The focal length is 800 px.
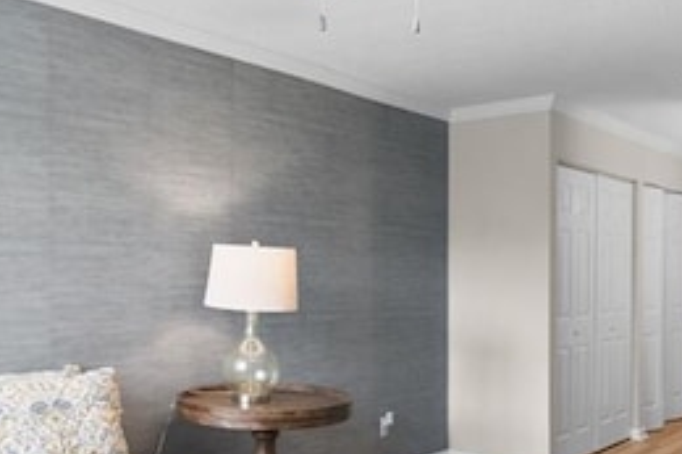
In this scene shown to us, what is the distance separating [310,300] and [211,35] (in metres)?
1.46

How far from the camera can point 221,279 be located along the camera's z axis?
3296 millimetres

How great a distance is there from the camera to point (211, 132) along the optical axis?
3786mm

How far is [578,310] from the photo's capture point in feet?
18.5

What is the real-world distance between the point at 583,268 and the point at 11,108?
4.07m

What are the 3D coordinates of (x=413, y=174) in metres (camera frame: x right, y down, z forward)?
(0.43, -0.32, 5.22)

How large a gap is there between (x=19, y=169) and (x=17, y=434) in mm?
1053

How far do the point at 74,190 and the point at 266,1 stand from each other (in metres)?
1.12

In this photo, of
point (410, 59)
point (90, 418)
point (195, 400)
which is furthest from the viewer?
point (410, 59)

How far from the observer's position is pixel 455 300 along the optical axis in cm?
551

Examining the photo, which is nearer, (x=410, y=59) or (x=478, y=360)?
(x=410, y=59)

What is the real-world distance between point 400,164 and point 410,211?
311mm

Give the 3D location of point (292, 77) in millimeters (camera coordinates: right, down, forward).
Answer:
(-277, -778, 4293)

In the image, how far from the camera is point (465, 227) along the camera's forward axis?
5514 millimetres

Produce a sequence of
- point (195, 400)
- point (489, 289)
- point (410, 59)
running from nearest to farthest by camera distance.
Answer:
point (195, 400), point (410, 59), point (489, 289)

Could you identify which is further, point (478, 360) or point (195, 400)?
point (478, 360)

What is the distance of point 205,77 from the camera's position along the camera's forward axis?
149 inches

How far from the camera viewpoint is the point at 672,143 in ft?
23.1

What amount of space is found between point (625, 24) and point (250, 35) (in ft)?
5.56

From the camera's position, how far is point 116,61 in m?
3.35

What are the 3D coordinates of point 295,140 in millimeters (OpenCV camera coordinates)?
(-263, -449, 4280)

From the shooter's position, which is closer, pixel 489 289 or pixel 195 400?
pixel 195 400

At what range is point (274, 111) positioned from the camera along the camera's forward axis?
13.7 feet
